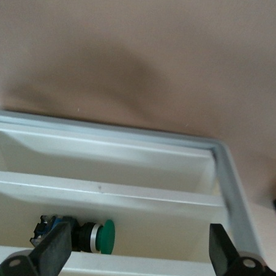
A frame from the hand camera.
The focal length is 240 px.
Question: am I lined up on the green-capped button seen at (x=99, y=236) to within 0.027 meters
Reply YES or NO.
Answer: NO

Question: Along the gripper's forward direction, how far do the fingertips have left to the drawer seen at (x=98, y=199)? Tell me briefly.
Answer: Around 0.060 meters forward.

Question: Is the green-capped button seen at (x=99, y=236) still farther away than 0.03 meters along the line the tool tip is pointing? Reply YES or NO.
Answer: YES

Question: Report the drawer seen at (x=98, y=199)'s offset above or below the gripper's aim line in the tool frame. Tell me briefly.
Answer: 0.007 meters up.

